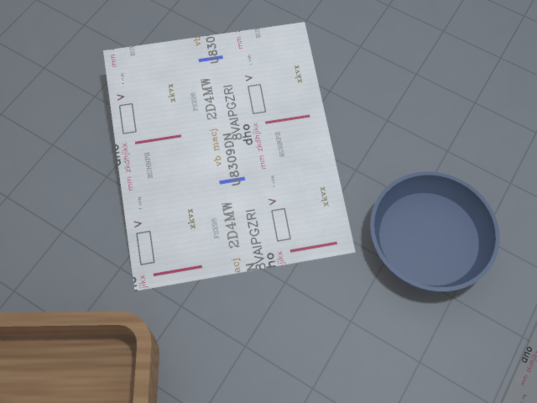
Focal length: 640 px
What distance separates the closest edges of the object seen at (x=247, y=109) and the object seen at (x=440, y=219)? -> Around 1.5 centimeters
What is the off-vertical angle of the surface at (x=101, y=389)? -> Around 90°
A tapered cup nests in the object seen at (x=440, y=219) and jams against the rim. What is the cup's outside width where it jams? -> Around 8.1 centimeters
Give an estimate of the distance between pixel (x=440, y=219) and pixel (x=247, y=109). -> Around 15.9 centimeters
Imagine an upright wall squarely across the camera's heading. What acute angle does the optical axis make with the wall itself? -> Around 25°
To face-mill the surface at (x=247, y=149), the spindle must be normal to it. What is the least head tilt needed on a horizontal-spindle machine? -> Around 80°
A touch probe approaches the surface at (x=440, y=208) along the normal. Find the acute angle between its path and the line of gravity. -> Around 0°
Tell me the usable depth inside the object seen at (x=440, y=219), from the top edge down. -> Around 1.6 centimeters
